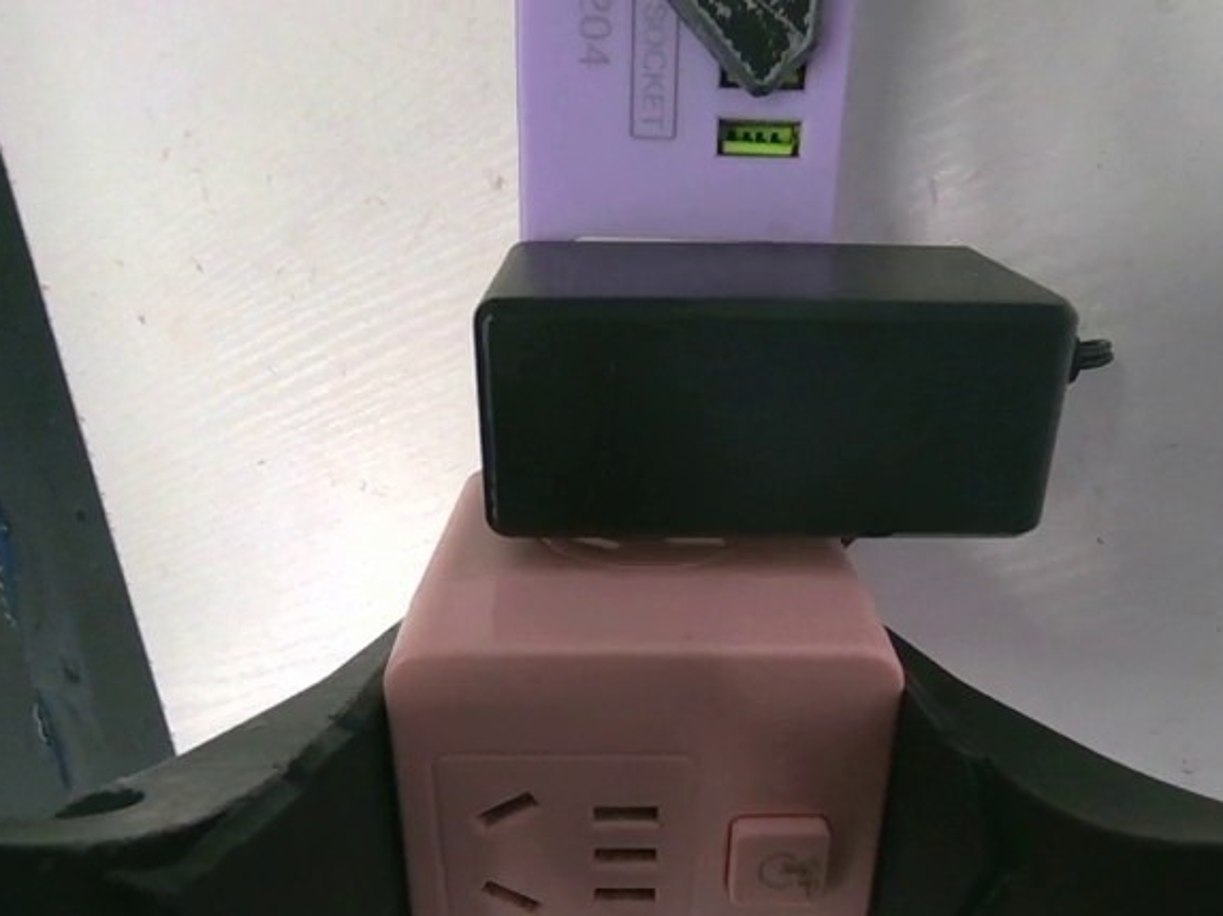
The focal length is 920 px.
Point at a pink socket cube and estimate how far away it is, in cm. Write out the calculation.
Position in the image: (643, 688)
Edge pixels: (393, 738), (880, 813)
Size in the image = √((880 - 393)² + (813 - 738)²) = 493 px
Actual size ≈ 5.5 cm
Depth = focal length · actual size / size in the image = 920 · 5.5 / 493 = 10.3 cm
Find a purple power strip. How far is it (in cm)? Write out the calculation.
Position in the image: (624, 101)
Edge pixels: (519, 120), (842, 120)
Size in the image = 842 - 519 = 323 px
Actual size ≈ 5.0 cm
Depth = focal length · actual size / size in the image = 920 · 5.0 / 323 = 14.2 cm
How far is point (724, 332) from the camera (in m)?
0.10
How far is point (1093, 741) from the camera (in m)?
0.18
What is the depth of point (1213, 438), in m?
0.17
